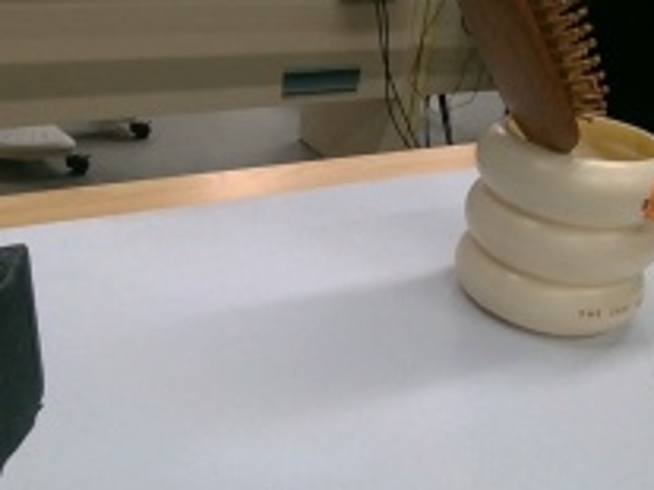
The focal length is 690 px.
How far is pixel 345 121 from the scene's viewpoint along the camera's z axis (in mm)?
2073

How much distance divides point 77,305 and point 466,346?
0.20 metres

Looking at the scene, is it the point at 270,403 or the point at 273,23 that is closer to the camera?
the point at 270,403

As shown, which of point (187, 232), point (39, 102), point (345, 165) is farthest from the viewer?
point (39, 102)

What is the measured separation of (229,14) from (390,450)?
4.456ft

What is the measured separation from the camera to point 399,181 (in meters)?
0.55

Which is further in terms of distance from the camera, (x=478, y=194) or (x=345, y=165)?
(x=345, y=165)

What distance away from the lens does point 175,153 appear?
84.66 inches

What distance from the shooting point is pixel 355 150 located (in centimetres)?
205.8

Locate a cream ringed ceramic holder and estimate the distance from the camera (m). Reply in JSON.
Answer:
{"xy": [560, 232], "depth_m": 0.347}

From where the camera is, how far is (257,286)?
0.39m

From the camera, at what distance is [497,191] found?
1.179 feet

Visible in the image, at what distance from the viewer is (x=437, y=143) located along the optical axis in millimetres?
2125

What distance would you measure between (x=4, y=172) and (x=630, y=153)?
1879mm

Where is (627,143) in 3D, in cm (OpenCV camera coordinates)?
(16.2, -5.5, 38.3)

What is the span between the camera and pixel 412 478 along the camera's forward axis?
27.7cm

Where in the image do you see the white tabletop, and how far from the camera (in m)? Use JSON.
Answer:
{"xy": [273, 374], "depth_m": 0.325}

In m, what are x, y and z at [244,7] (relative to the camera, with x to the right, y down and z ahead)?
(-0.183, -0.525, 1.497)

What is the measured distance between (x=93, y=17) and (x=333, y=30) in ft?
1.84
